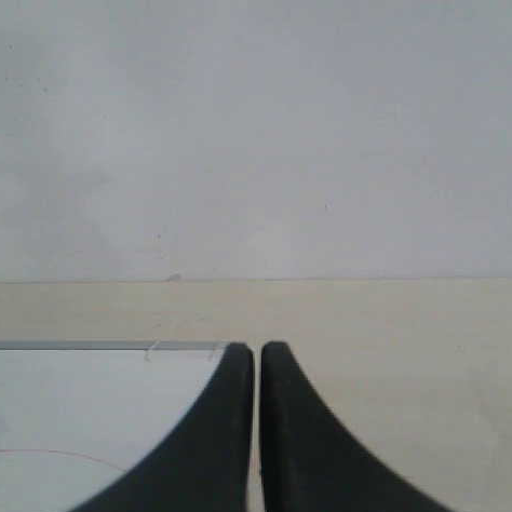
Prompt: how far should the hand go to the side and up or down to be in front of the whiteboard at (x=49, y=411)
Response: 183 millimeters to the left, 234 millimeters down.

